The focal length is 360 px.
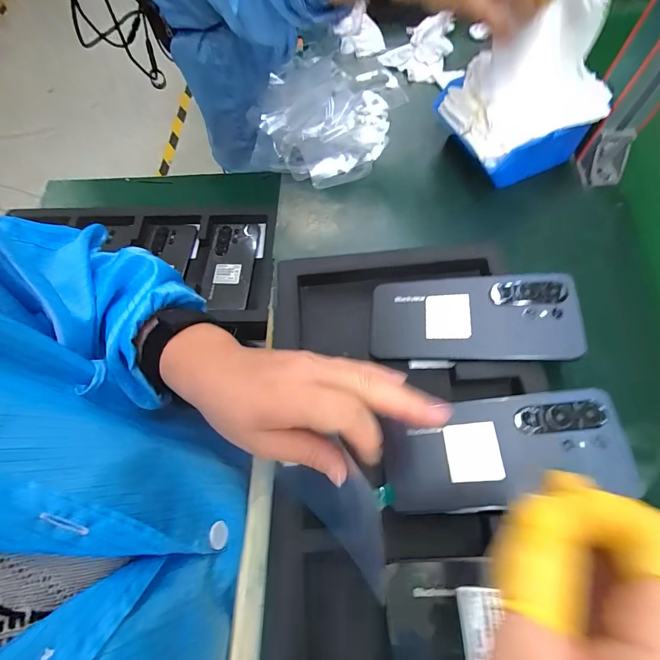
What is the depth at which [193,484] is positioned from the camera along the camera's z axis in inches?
10.47

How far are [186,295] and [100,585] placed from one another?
17.5cm

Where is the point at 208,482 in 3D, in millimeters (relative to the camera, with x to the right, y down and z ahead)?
(-97, 122, 285)

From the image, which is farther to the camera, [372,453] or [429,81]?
[429,81]

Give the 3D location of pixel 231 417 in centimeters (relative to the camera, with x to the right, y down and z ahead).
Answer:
(-5.8, 5.2, 21.0)

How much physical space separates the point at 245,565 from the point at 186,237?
21.08 inches

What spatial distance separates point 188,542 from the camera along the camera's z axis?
0.244 m

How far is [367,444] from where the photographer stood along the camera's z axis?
7.34 inches

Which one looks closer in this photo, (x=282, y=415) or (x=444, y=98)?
(x=282, y=415)

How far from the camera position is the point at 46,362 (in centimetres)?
21.6

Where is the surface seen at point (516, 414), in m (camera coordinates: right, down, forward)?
(0.141, 0.064, 0.268)

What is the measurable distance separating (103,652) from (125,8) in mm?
976

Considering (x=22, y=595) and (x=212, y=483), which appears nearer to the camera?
(x=22, y=595)

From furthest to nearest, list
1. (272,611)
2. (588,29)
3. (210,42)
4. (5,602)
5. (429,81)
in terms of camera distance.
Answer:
(210,42) → (429,81) → (588,29) → (272,611) → (5,602)

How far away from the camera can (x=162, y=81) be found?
2.283 ft

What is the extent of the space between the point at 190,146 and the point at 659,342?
1.819m

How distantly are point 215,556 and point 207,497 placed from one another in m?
0.045

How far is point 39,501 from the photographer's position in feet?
0.515

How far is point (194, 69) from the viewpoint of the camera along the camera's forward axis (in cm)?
76.5

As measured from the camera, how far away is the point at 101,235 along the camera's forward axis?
30.1 cm

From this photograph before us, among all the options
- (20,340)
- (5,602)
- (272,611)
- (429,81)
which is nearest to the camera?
(5,602)

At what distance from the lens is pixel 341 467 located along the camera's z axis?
0.664 feet
